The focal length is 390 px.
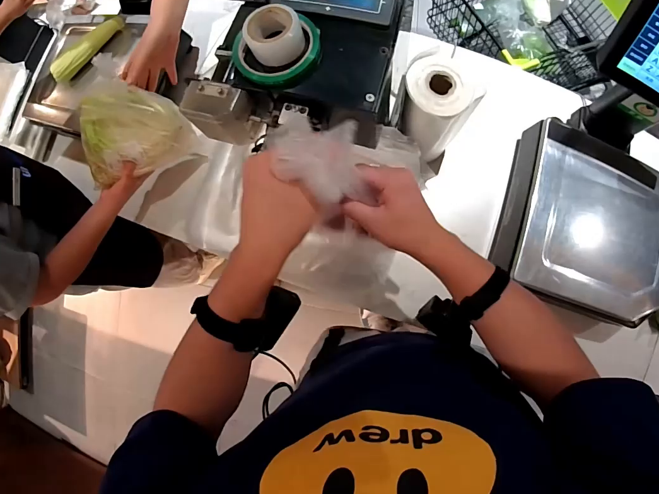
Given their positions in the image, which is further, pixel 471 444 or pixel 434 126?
pixel 434 126

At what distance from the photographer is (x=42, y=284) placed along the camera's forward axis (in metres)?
0.583

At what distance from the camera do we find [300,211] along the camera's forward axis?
330 millimetres

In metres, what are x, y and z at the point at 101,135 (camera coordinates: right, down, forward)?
(-0.389, -0.189, 0.563)

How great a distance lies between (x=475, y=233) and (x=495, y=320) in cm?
39.5

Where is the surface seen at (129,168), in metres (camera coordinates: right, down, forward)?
(-0.363, -0.142, 0.628)

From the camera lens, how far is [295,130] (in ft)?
1.050

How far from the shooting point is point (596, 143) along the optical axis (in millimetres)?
646

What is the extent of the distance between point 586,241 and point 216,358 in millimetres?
607

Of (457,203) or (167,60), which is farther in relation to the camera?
(457,203)

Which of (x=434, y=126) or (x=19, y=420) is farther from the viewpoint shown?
(x=19, y=420)

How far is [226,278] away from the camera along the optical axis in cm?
34.6

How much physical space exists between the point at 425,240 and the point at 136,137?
0.500 metres

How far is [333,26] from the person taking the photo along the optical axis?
1.223ft

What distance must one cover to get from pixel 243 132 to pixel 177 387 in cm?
28.3

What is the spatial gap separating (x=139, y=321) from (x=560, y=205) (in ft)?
5.526

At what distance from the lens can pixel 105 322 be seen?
1.603 meters

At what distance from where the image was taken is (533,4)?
3.375ft

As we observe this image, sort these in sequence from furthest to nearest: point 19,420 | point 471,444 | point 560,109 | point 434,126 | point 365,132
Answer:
1. point 19,420
2. point 560,109
3. point 434,126
4. point 365,132
5. point 471,444

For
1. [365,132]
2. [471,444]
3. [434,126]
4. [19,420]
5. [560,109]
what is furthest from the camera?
[19,420]

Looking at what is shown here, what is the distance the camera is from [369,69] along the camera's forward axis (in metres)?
0.372

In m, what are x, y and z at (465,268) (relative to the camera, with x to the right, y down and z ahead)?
(0.145, 0.023, 0.398)

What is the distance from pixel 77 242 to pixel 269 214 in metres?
0.529
